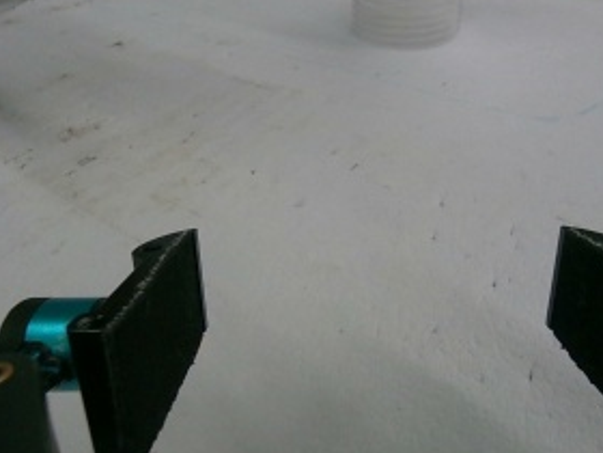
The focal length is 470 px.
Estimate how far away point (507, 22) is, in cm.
30.6
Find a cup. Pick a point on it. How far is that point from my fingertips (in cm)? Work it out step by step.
Where the fingertips would meet: at (364, 261), depth ~ 11.2 cm
Cup: at (405, 5), depth ~ 27.0 cm
Ahead = object depth - fingertip depth = 27.0 - 11.2 = 15.8 cm
Right of the fingertips ~ 3.7 cm
Down from the fingertips ~ -13.9 cm
Total distance = sqrt(ahead**2 + right**2 + down**2) = sqrt(15.8**2 + 3.7**2 + (-13.9)**2) = 21.4 cm
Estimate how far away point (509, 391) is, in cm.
12.5
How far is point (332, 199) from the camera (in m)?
0.188
